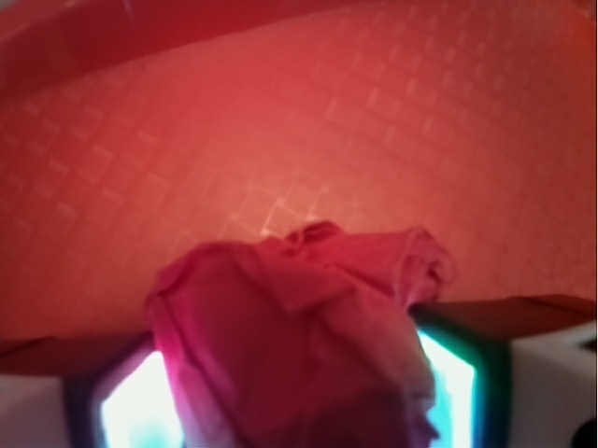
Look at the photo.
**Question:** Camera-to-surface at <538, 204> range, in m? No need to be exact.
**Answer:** 0.12 m.

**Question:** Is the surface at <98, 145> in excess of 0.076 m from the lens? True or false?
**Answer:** True.

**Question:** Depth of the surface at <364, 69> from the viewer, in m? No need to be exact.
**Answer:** 0.11 m.

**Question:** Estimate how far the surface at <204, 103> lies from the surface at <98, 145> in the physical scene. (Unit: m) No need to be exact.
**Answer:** 0.04 m.

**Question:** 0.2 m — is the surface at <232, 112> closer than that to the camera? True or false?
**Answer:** True.

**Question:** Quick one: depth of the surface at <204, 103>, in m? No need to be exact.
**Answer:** 0.11 m.

